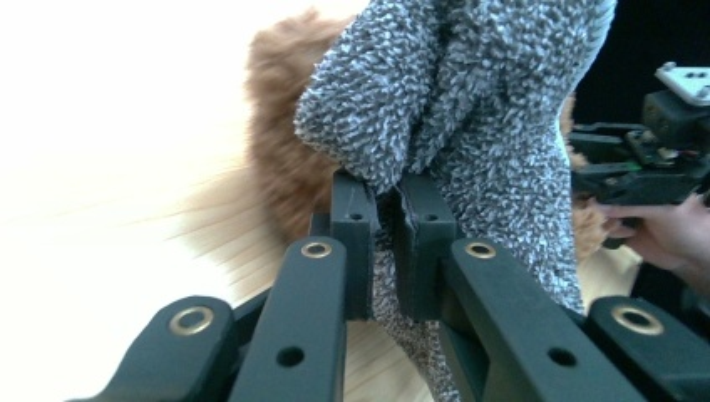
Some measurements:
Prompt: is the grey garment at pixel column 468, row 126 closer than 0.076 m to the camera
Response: no

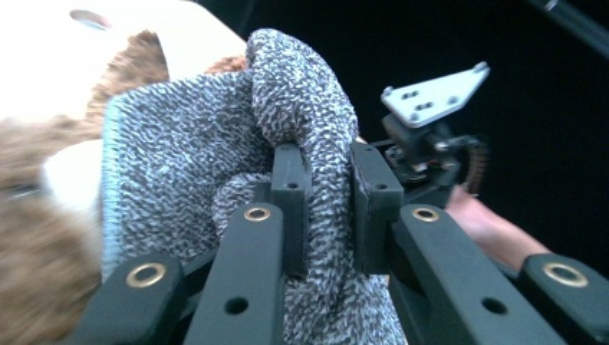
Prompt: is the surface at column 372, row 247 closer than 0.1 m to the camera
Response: yes

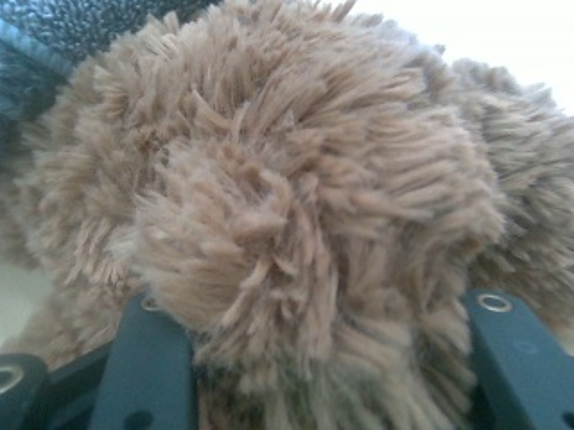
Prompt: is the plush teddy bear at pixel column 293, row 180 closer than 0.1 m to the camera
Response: yes

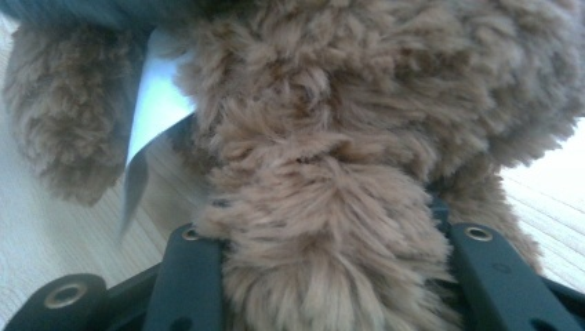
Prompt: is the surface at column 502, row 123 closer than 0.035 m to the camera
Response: no

